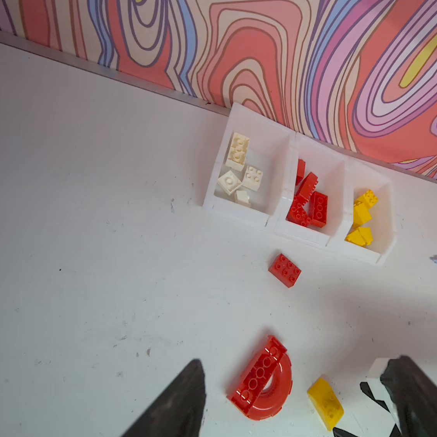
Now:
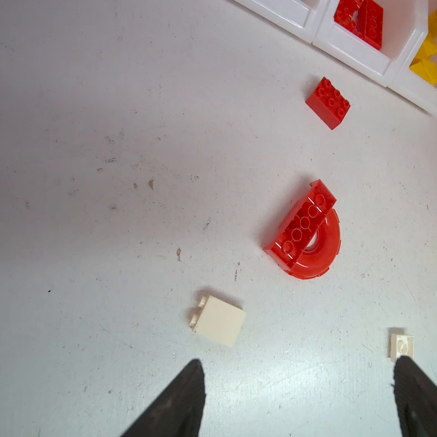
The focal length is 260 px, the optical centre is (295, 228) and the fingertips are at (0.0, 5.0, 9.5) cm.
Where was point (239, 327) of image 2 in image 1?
out of view
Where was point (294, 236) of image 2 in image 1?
[251, 385]
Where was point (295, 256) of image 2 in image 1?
[252, 401]
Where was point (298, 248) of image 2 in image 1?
[254, 394]
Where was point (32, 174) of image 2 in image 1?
[70, 355]
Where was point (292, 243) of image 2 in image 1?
[248, 391]
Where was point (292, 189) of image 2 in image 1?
[255, 341]
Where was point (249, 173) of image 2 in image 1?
[221, 332]
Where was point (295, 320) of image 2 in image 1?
out of view
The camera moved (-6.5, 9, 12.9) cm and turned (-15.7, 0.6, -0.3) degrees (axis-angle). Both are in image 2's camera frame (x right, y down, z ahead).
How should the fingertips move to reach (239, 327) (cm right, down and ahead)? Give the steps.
Match in image 1: out of view, so can't triangulate
Estimated depth ≈ 23.9 cm
Right of the camera ≈ -5.1 cm
Down from the camera ≈ 8.5 cm
From the fingertips = (right, down, depth) - fingertips = (-5.1, 8.5, 23.9) - (0.0, 5.0, 9.5) = (-5.1, 3.5, 14.4) cm
Between the fingers? no
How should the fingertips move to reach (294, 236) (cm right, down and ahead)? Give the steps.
Match in image 1: (251, 385)
Lens distortion: small, but non-square pixels can throw off triangulation
Estimated depth ≈ 27.6 cm
Right of the camera = (x - centre x) * depth / focal length = (294 - 295) * 27.6 / 260 = -0.1 cm
Down from the camera = (y - centre y) * depth / focal length = (236 - 228) * 27.6 / 260 = 0.8 cm
From the fingertips = (right, down, depth) - fingertips = (-0.1, 0.8, 27.6) - (0.0, 5.0, 9.5) = (-0.1, -4.2, 18.1) cm
Between the fingers? no
